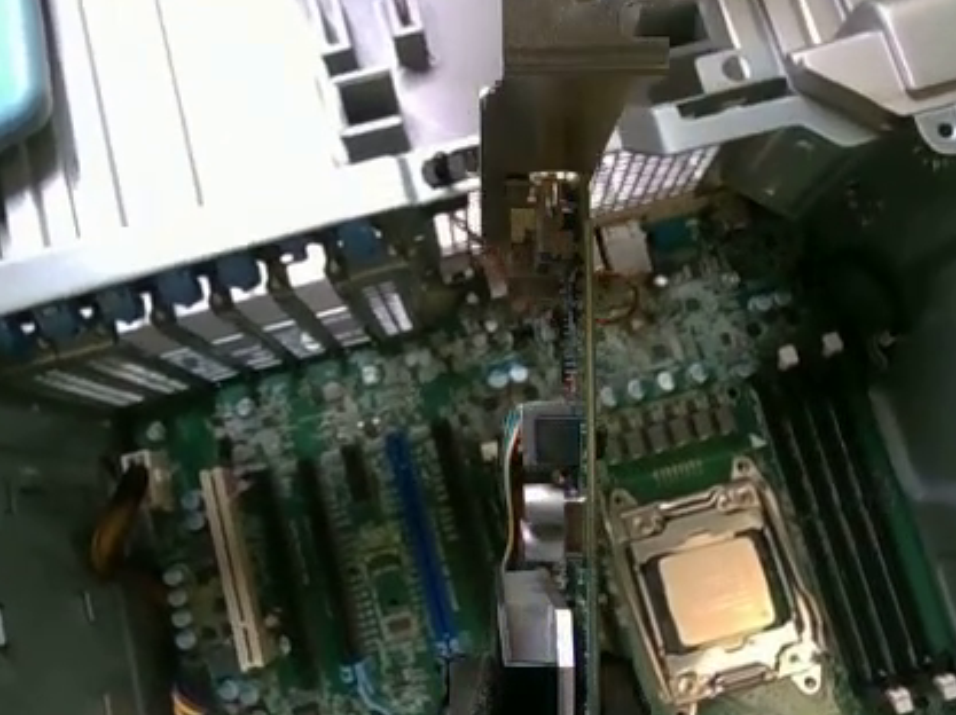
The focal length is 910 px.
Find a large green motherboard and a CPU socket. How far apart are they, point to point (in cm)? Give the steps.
Large green motherboard: pixel (342, 473), depth ≈ 40.3 cm
CPU socket: pixel (709, 578), depth ≈ 38.1 cm
Gap in the image plane ≈ 16.4 cm
Depth gap = 40.3 - 38.1 = 2.2 cm
Distance = √(gap in the image plane² + depth gap²) = √(16.4² + 2.2²) = 16.5 cm
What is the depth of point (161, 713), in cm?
37.2
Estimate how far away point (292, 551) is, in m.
0.396
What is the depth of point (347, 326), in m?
0.370
